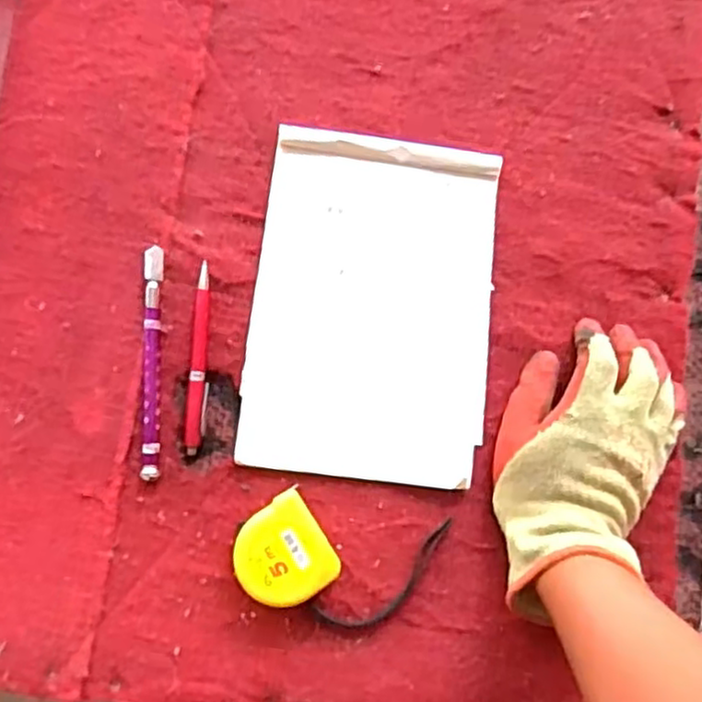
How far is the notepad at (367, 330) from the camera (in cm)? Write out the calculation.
Edges: (390, 138), (348, 479)
Physical span across the line of sight: about 26.2 cm
Span in the image = sqrt((390 - 348)^2 + (479 - 138)^2) = 344 px
Focal length: about 690 px
Depth = focal length * physical span / span in the image = 690 * 26.2 / 344 = 52.6 cm
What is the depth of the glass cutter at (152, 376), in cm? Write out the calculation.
Edges: (153, 246), (150, 481)
Physical span across the line of sight: about 17.1 cm
Span in the image = sqrt((153 - 150)^2 + (481 - 246)^2) = 235 px
Depth = focal length * physical span / span in the image = 690 * 17.1 / 235 = 50.2 cm
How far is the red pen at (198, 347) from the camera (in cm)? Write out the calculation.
Edges: (206, 260), (189, 457)
Physical span across the line of sight: about 14.5 cm
Span in the image = sqrt((206 - 189)^2 + (457 - 260)^2) = 198 px
Depth = focal length * physical span / span in the image = 690 * 14.5 / 198 = 50.5 cm
